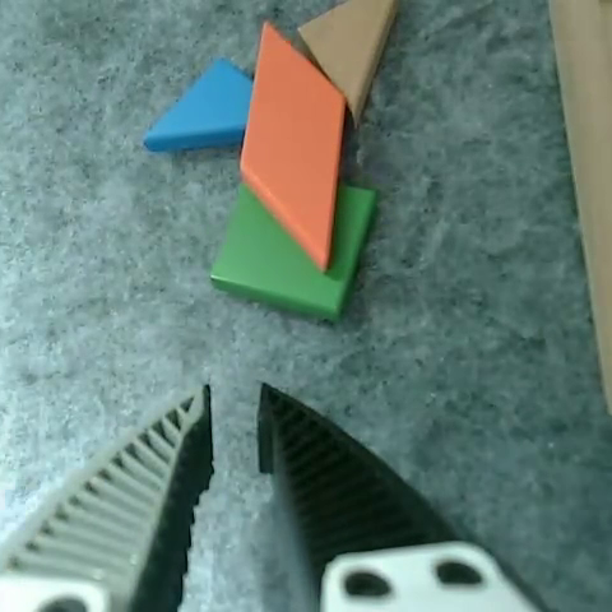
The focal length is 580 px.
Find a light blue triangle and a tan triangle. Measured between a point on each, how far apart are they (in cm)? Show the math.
Light blue triangle: pixel (200, 115), depth ≈ 15.2 cm
Tan triangle: pixel (353, 38), depth ≈ 15.1 cm
Offset across the image ≈ 4.4 cm
Depth offset = 15.2 - 15.1 = 0.1 cm
Straight-line distance = √(offset across the image² + depth offset²) = √(4.4² + 0.1²) = 4.4 cm
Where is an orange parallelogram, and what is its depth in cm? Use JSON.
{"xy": [296, 142], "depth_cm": 14.5}
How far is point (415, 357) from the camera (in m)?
0.13
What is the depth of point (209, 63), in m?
0.16
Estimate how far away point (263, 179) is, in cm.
14.3
